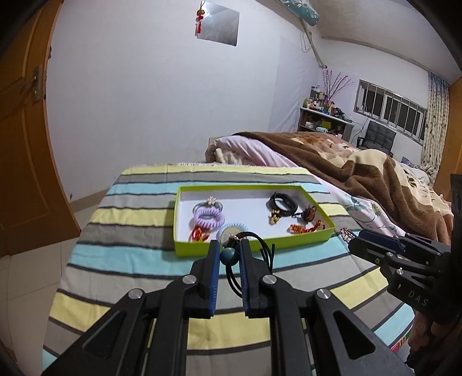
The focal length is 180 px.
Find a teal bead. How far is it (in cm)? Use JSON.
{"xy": [228, 256], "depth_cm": 11.3}
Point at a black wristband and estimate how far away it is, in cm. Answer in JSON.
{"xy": [289, 202], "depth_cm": 37.1}
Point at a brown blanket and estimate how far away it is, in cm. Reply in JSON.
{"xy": [368, 174], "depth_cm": 61.0}
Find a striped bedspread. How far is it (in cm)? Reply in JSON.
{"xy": [122, 251], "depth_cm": 23.3}
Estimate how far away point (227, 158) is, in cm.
77.2
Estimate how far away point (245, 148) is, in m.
0.735
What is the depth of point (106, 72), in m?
0.700
